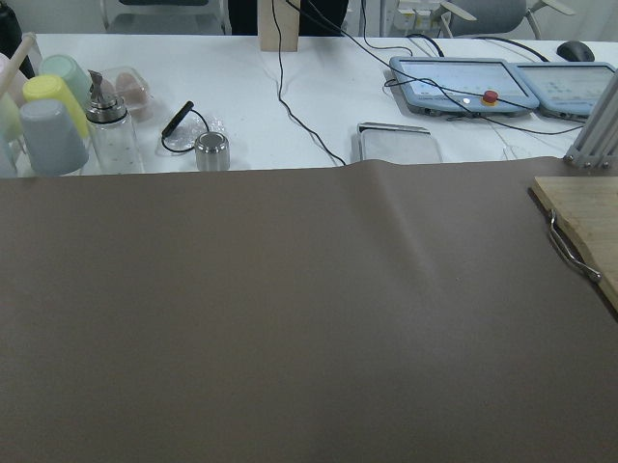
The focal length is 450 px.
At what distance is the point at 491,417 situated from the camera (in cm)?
40.6

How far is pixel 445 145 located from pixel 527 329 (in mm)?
504

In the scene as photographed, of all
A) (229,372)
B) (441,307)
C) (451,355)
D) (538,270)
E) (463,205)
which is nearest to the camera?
(229,372)

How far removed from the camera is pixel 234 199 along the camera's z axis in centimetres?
58.0

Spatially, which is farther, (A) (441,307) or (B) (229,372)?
(A) (441,307)

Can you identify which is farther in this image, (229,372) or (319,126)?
(319,126)

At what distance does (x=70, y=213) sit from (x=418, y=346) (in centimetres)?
42.9

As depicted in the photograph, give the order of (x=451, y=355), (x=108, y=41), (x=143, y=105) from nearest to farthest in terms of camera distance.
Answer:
(x=451, y=355)
(x=143, y=105)
(x=108, y=41)

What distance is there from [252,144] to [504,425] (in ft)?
2.056

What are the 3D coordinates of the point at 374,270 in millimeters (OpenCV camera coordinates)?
(74, 42, 516)

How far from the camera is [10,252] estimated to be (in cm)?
49.1

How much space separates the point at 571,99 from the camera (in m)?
1.006

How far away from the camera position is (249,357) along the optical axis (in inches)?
16.86

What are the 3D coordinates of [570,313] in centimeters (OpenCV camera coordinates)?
(28.7, 8.8, 49.3)

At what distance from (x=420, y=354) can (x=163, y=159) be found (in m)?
0.560

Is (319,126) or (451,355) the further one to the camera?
(319,126)

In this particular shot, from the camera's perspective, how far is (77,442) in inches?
14.30

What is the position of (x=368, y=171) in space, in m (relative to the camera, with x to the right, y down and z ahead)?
(0.083, -0.088, 0.630)

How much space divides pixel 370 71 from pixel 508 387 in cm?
85.0

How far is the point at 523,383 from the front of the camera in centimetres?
43.1

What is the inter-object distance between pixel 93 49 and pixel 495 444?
1.123 metres

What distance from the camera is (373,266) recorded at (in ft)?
1.705

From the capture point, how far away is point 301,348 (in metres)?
0.439
